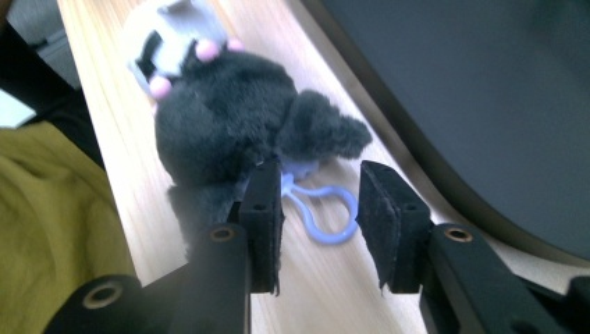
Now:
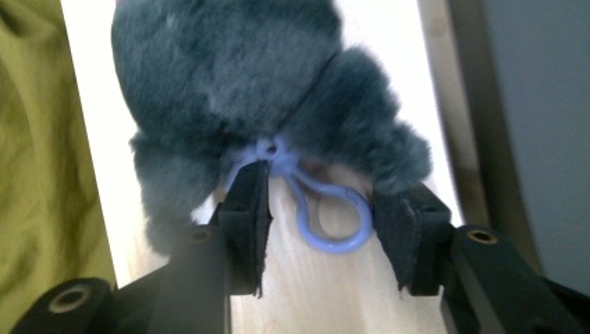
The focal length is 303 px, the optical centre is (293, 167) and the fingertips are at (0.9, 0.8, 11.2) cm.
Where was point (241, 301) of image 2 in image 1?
[260, 299]
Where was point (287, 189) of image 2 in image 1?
[288, 204]
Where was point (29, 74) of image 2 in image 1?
[53, 204]
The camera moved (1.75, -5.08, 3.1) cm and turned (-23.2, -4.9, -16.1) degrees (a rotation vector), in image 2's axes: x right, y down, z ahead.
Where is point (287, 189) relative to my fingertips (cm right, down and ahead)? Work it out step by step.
Same point in image 1: (288, 204)
Lens distortion: small
With the camera's turn undone = (288, 204) rotated by (23.2, 4.9, 16.1) degrees = (322, 81)
Shift in y = 81 - 189 = -108 px
Pixels from centre = 81 - 167 = -86 px
Depth = (focal length * move down - pixels from centre * move ahead) / shift = (303 * (-5.08) - (-86) * 3.1) / (-108) = (-1539.24 - (-266.6)) / (-108) = -1272.64 / (-108) = 11.8 cm
Right of the camera = (x - centre x) * depth / focal length = (287 - 293) * 11.8 / 303 = -0.2 cm
Down from the camera = (y - centre y) * depth / focal length = (189 - 167) * 11.8 / 303 = 0.9 cm
Offset = (right, down, depth) - fingertips = (-0.2, 0.9, 11.8) - (0.9, 0.8, 11.2) = (-1.1, 0.1, 0.6) cm
Would closing now pinch that exact spot? maybe
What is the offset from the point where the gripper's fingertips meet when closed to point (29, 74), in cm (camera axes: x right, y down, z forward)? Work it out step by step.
Same point in image 1: (53, 204)
Lens distortion: small
With the camera's turn undone = (53, 204) rotated by (23.2, 4.9, 16.1) degrees = (93, 15)
Shift in x = 93 - 29 = 64 px
Pixels from centre = 93 - 293 = -200 px
Depth = (focal length * move right - pixels from centre * move ahead) / shift = (303 * 1.75 - (-200) * 3.1) / 64 = (530.25 - (-620)) / 64 = 1150.25 / 64 = 18.0 cm
Right of the camera = (x - centre x) * depth / focal length = (29 - 293) * 18.0 / 303 = -15.7 cm
Down from the camera = (y - centre y) * depth / focal length = (74 - 167) * 18.0 / 303 = -5.5 cm
Offset = (right, down, depth) - fingertips = (-15.7, -5.5, 18.0) - (0.9, 0.8, 11.2) = (-16.6, -6.3, 6.8) cm
Would closing now pinch that exact spot? no
